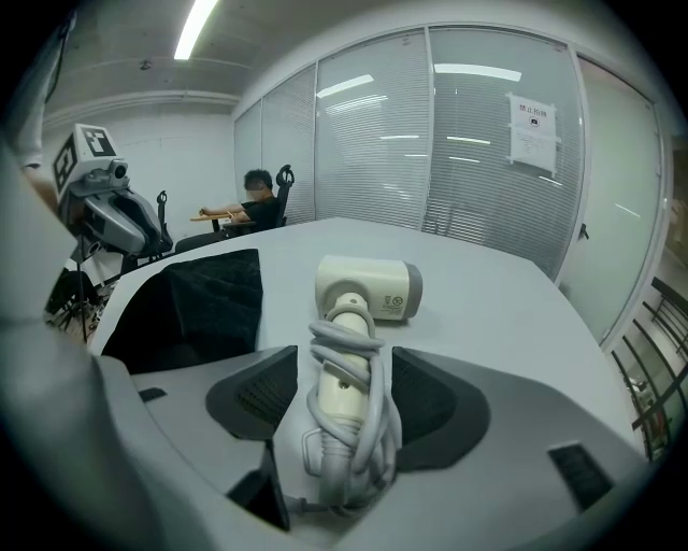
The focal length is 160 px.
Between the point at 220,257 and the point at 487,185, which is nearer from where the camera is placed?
the point at 220,257

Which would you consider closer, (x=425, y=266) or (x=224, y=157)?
(x=425, y=266)

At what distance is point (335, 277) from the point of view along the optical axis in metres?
0.16

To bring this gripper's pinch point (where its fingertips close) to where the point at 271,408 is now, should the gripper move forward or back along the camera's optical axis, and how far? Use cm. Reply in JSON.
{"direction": "back", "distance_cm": 4.6}

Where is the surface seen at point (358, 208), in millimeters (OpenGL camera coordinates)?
(105, 531, -1296)

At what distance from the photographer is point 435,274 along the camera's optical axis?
29.8 centimetres

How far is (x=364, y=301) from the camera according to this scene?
0.15 meters

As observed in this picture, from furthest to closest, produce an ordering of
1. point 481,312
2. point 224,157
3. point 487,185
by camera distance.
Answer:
point 224,157, point 487,185, point 481,312

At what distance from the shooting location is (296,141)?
4.554 ft

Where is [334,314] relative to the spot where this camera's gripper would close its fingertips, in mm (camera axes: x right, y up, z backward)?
(-1, 22, -9)

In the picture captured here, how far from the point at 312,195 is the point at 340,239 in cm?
125.5

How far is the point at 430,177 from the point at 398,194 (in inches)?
9.93

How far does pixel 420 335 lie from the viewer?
0.548 ft

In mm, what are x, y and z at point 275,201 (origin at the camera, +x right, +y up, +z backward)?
(-551, 556, -1169)

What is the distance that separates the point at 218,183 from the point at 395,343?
132.95 inches

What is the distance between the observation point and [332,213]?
4.786 feet

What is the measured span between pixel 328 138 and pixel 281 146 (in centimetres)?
70.8

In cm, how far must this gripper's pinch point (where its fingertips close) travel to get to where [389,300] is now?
7.6

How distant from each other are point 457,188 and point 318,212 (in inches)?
47.14

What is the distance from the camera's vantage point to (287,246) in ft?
1.41

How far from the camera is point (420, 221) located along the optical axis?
105.2cm

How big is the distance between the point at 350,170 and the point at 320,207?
458mm

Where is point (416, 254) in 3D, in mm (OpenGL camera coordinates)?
(182, 46, -399)

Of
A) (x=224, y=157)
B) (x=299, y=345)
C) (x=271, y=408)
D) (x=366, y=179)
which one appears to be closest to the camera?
(x=271, y=408)

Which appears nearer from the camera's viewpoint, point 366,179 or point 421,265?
point 421,265

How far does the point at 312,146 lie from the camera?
1.31 metres

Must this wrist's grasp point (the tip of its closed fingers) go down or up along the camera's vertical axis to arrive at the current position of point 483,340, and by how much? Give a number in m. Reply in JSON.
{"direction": "down", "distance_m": 0.028}
